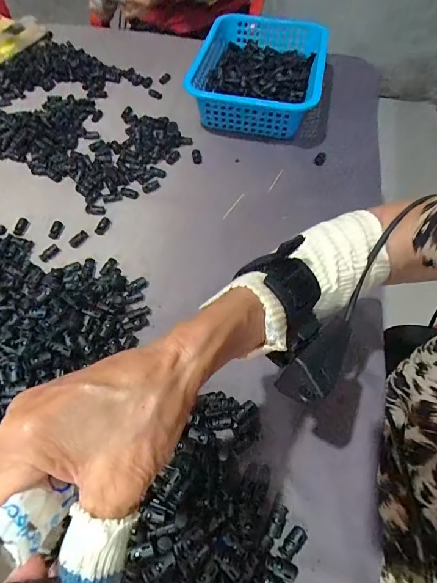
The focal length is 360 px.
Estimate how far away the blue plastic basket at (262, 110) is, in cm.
67.4
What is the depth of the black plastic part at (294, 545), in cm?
32.2
